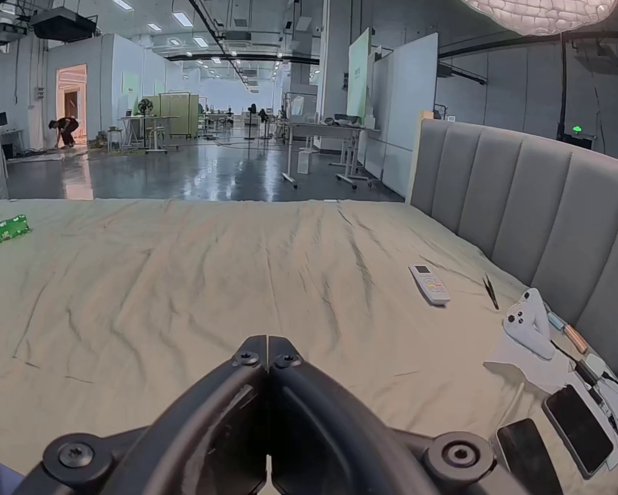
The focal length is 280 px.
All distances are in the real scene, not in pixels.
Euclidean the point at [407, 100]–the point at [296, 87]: 4.37 metres
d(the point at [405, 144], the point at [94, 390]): 3.21 metres
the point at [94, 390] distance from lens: 0.25 metres
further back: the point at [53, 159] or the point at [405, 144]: the point at [53, 159]
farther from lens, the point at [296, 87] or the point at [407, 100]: the point at [296, 87]
